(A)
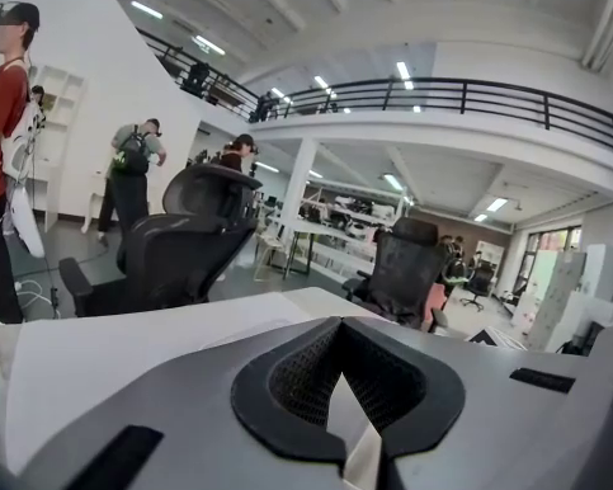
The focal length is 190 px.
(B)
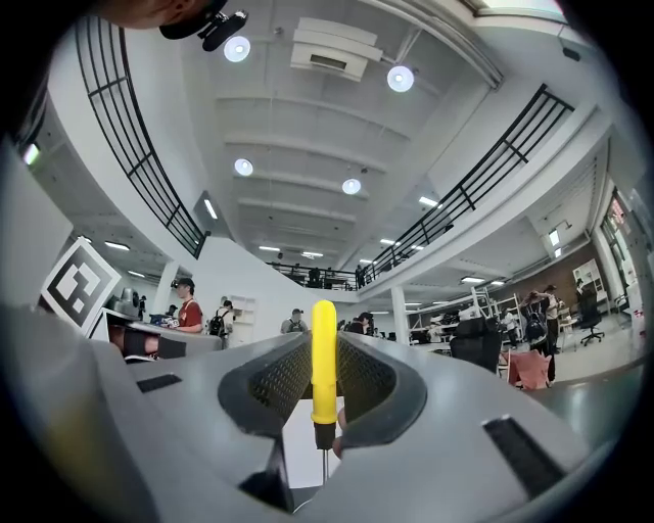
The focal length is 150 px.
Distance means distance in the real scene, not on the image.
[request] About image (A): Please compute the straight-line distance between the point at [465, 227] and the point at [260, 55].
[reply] 8.92 m
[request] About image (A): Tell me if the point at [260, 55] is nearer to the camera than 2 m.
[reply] no
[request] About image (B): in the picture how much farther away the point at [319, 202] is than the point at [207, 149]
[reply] 2.89 m
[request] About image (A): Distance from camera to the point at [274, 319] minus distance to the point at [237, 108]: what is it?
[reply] -3.74 m
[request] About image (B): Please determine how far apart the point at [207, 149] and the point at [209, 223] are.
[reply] 4.01 m
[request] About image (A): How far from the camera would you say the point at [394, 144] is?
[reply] 2.32 m
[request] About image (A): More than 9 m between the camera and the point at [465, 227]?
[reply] no
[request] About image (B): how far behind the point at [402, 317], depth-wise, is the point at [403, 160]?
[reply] 0.55 m
